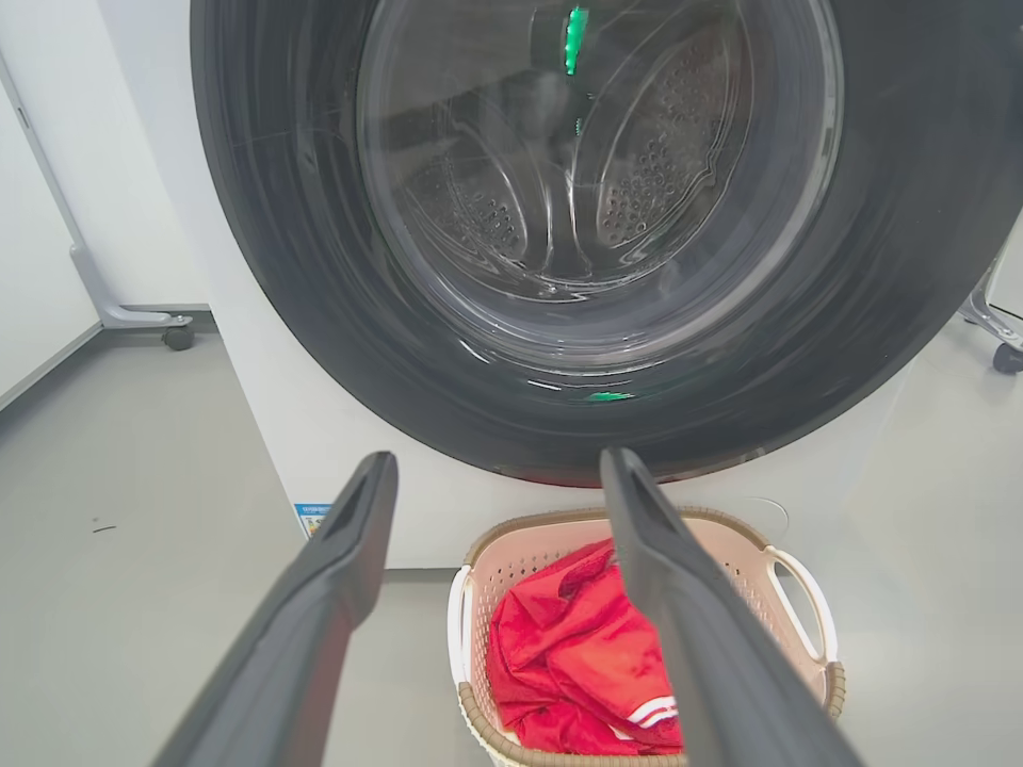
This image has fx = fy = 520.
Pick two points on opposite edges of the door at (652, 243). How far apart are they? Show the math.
Physical span: about 45.0 cm
Edges: (238, 243), (1003, 243)
Span in the image = 1003 - 238 = 765 px
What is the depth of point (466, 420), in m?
0.419
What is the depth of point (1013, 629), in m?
0.512
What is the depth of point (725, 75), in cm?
32.8
